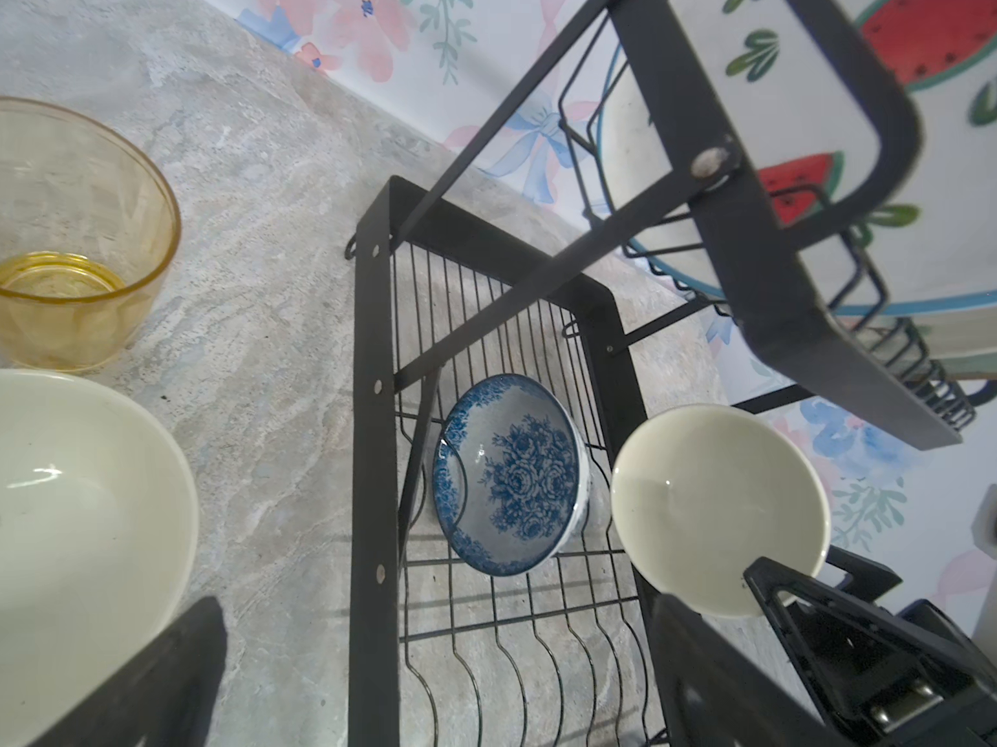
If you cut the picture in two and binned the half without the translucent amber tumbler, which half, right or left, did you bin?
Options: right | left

right

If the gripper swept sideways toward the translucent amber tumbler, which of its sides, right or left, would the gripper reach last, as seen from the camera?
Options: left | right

left

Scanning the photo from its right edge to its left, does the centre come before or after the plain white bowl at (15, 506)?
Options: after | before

before

